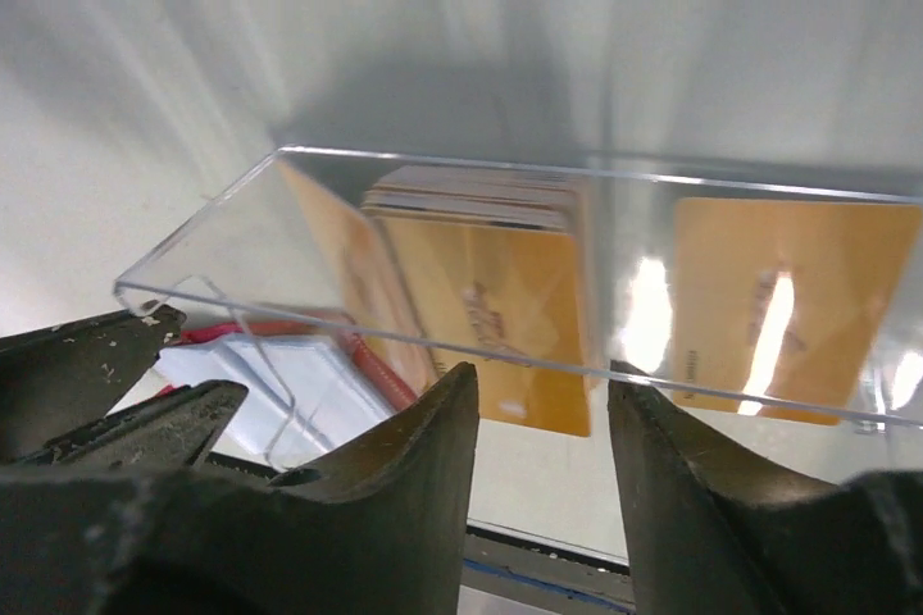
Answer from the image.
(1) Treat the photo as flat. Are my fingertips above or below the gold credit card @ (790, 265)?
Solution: below
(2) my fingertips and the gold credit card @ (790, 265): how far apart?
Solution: roughly 0.069 m
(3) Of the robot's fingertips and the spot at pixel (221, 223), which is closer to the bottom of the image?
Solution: the robot's fingertips
